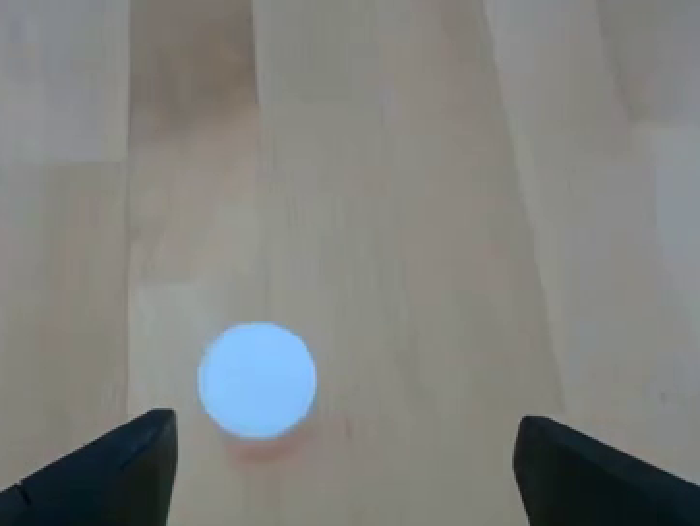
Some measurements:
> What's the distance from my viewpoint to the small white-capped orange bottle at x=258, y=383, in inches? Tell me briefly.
The small white-capped orange bottle at x=258, y=383 appears at a camera distance of 5.4 inches.
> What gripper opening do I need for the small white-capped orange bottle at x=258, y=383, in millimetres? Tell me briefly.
The small white-capped orange bottle at x=258, y=383 has a width of 26 millimetres.
